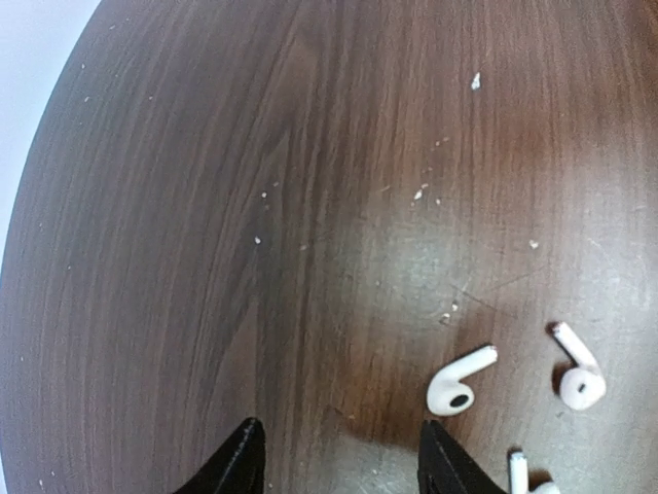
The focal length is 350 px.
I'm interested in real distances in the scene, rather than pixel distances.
How far are the spot at pixel [486, 72] and the spot at pixel [169, 247] from each other? Roughly is fine. About 187 millimeters
how much further is the spot at pixel [401, 141] than the spot at pixel [556, 328] from the cam
Roughly is fine. About 33 millimeters
the depth at the spot at pixel [43, 168]? Roughly is fine. About 282 millimeters
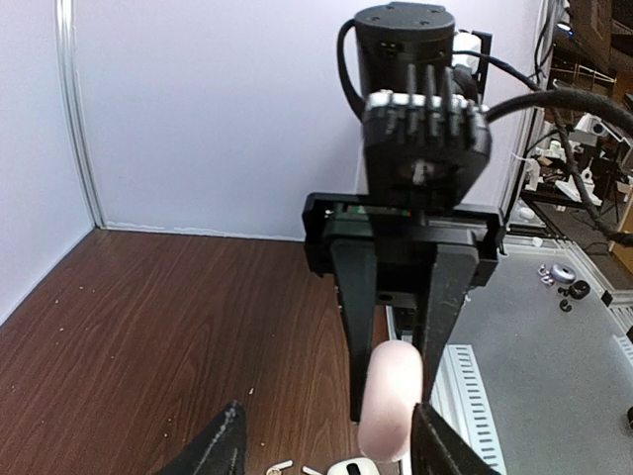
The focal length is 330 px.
How far are the spot at pixel [464, 312] and the spot at pixel [436, 47] from each other? Roughly is fine. About 471 millimeters
how much further is the spot at pixel [221, 52] than the spot at pixel [377, 23] from the cam
Roughly is fine. About 407 millimeters
the depth at the spot at pixel [386, 191]? Roughly is fine. About 112 millimeters
